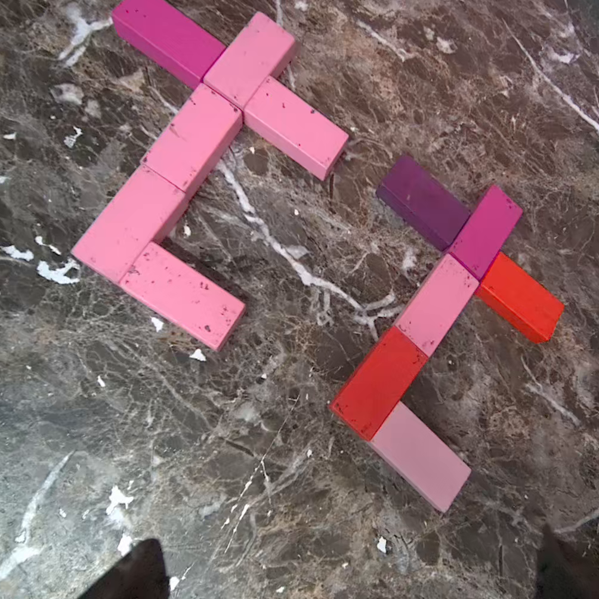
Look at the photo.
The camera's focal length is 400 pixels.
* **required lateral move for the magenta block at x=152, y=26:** Left
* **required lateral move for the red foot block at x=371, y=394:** Right
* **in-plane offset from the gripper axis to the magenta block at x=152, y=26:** Left by 12 centimetres / up by 13 centimetres
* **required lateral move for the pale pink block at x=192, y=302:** Left
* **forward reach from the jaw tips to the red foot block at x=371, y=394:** 13 centimetres
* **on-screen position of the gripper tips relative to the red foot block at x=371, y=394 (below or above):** Below
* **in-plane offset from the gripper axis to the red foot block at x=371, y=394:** Right by 1 centimetre, then down by 5 centimetres
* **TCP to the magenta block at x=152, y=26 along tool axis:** 23 centimetres
